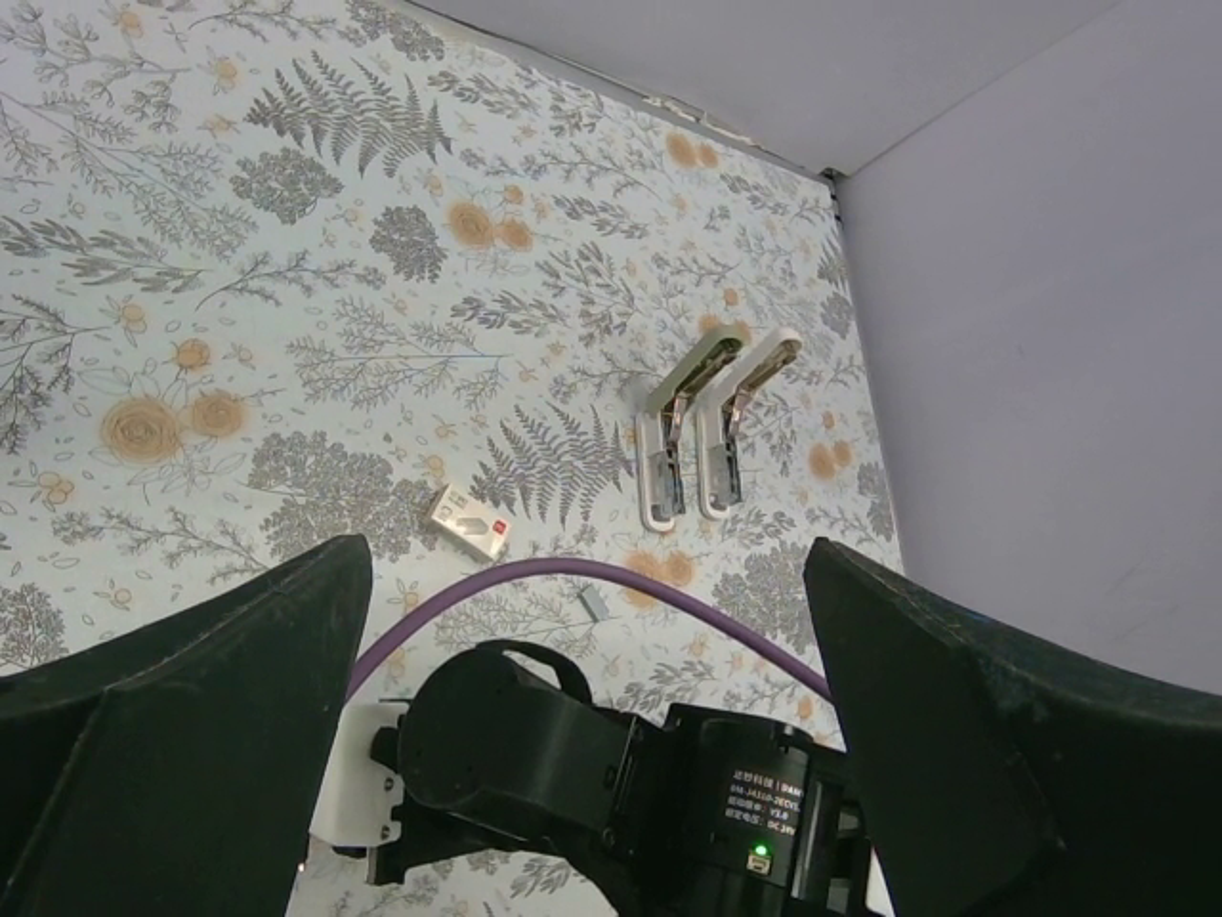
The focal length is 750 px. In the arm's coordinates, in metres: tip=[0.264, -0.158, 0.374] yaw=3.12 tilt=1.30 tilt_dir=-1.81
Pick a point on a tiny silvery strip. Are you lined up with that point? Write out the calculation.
Tiny silvery strip: at (594, 604)
Going straight down, the gripper lands at: (211, 669)
Error right in the picture ~ 0.258 m
Error up in the picture ~ 0.062 m
Picture right, in the arm's axes = (cos(yaw), sin(yaw)) = (cos(3.12), sin(3.12)) = (-1.000, 0.022)
Picture up, in the arm's axes = (-sin(yaw), cos(yaw)) = (-0.022, -1.000)
Move = error right * picture right + error up * picture up = 0.258 * (-1.000, 0.022) + 0.062 * (-0.022, -1.000) = (-0.259, -0.056) m
New position = tip + move = (0.264, -0.158) + (-0.259, -0.056) = (0.005, -0.214) m
Distance to move = sqrt((-0.259)**2 + (-0.056)**2) = 0.265 m
Lined up (within 0.02 m)? 0.265 >= 0.02, so no
